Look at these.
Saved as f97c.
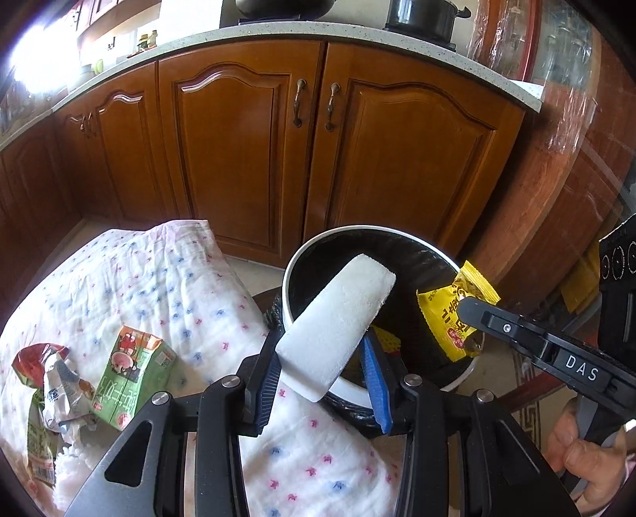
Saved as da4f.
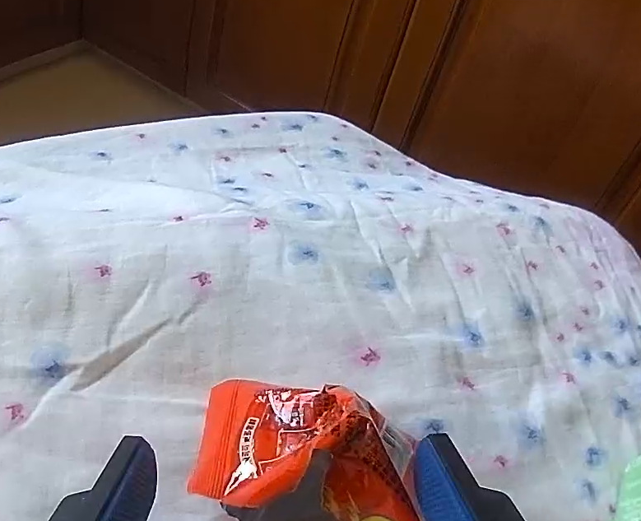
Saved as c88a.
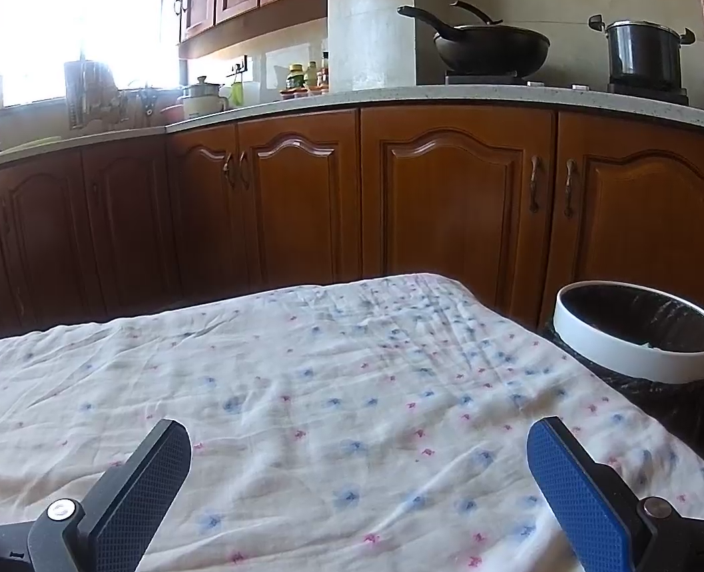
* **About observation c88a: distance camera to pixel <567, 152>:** 701 millimetres.
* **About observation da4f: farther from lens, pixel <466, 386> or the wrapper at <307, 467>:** Pixel <466, 386>.
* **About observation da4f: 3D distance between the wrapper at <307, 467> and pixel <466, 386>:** 105 millimetres.
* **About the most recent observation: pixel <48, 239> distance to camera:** 1136 millimetres.
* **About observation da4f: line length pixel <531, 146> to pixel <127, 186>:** 568 millimetres.
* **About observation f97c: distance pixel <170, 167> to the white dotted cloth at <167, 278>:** 579 millimetres.
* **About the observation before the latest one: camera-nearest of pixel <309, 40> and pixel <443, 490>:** Pixel <443, 490>.
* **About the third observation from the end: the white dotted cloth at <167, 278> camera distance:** 232 millimetres.
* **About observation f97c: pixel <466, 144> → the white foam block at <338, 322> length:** 537 millimetres.
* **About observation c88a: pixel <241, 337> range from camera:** 418 millimetres.
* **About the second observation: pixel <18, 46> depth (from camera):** 1037 millimetres.
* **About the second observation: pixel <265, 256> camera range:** 211 millimetres.
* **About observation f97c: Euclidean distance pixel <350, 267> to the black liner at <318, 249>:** 122 millimetres.
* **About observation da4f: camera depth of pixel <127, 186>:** 254 millimetres.
